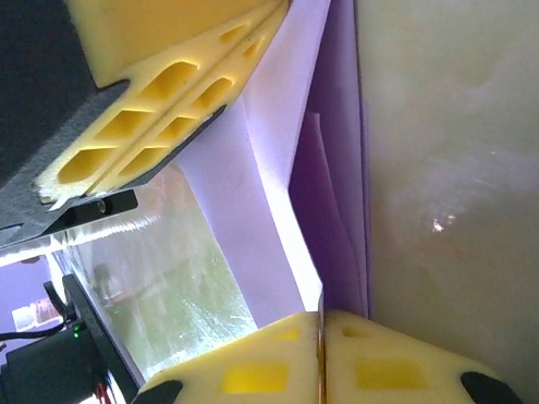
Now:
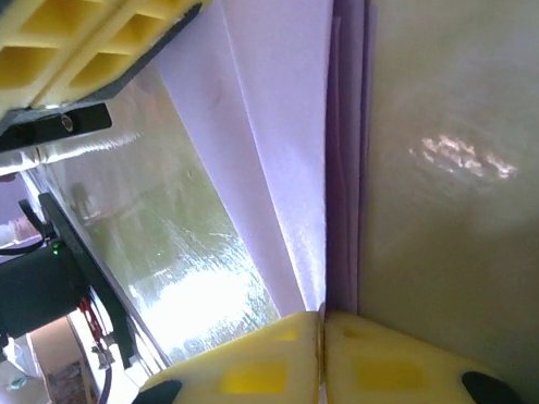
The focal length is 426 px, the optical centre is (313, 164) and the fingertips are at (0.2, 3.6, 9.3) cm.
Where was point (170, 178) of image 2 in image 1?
[195, 263]
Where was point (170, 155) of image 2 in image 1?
[196, 241]
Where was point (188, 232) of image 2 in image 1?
[211, 315]
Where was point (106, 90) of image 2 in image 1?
[143, 177]
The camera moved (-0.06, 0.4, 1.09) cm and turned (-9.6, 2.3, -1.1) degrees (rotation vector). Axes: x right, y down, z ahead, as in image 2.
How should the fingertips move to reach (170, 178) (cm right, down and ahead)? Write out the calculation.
Same point in image 1: (195, 263)
Lens distortion: small
Corrected for the turn = (195, 263) rotated by (9.6, -2.3, 1.1) degrees = (178, 188)
Parallax in y = 188 - 178 = 10 px
Pixels from centre = 188 - 164 = 24 px
Depth = (focal length · move down - pixels from centre · move ahead) / parallax = (426 · 0.4 - 24 · 1.09) / 10 = (170.4 - 26.16) / 10 = 144.24 / 10 = 14.4 cm
Right of the camera = (x - centre x) · depth / focal length = (170 - 313) · 14.4 / 426 = -4.8 cm
Down from the camera = (y - centre y) · depth / focal length = (178 - 164) · 14.4 / 426 = 0.5 cm
From the fingertips = (right, down, depth) - fingertips = (-4.8, 0.5, 14.4) - (0.2, 3.6, 9.3) = (-5.0, -3.1, 5.1) cm
Between the fingers? no
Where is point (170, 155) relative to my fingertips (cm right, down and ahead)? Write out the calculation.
Same point in image 1: (196, 241)
Lens distortion: small, but there's too little parallax to triangulate reliably
Estimated depth ≈ 13.9 cm
Right of the camera = (x - centre x) · depth / focal length = (170 - 313) · 13.9 / 426 = -4.7 cm
Down from the camera = (y - centre y) · depth / focal length = (155 - 164) · 13.9 / 426 = -0.3 cm
From the fingertips = (right, down, depth) - fingertips = (-4.7, -0.3, 13.9) - (0.2, 3.6, 9.3) = (-4.9, -3.9, 4.6) cm
Between the fingers? no
